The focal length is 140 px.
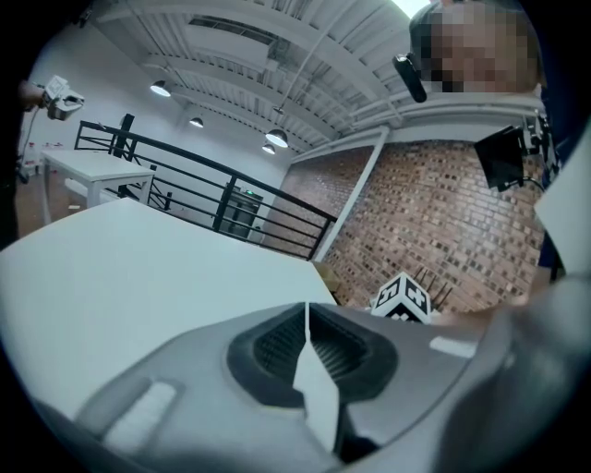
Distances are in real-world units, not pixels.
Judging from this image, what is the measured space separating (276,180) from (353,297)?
14.284 feet

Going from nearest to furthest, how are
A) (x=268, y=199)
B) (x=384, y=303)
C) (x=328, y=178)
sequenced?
(x=384, y=303)
(x=328, y=178)
(x=268, y=199)

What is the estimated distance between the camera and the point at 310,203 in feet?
9.398

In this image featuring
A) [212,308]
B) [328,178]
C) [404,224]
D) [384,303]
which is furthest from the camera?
[328,178]

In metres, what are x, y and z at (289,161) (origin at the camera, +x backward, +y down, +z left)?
(-4.547, -2.556, 0.321)

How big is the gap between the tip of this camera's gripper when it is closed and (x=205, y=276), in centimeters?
27.0

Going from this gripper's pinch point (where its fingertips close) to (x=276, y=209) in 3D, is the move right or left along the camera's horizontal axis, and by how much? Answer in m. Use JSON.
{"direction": "left", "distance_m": 0.287}

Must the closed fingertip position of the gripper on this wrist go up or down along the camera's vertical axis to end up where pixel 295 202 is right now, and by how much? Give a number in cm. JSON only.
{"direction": "up", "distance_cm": 43.9}

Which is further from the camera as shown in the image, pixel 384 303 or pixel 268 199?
pixel 268 199

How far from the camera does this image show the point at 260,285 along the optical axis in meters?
0.340

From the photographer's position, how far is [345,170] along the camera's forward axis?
2170 mm

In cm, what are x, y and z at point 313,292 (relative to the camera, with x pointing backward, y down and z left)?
(-41.0, 18.0, -4.6)

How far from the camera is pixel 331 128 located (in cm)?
260.0

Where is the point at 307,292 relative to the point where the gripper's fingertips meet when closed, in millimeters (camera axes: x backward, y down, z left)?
(-287, 121, -17)

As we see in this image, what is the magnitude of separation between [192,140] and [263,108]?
2.589 m

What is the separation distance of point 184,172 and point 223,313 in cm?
166.3

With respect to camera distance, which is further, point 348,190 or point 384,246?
point 348,190

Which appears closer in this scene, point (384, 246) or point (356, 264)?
point (384, 246)

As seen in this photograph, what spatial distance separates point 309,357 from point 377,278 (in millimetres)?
1269

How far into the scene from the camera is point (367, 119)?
1484mm

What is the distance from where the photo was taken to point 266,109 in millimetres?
2779

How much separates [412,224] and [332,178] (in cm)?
171.7

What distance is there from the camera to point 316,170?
10.241 ft

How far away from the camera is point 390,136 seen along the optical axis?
1.487 m

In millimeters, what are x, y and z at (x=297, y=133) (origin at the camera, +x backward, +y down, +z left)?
(-3546, -2935, 25)

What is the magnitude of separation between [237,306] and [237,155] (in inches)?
194.54

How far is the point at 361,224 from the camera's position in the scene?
159.0cm
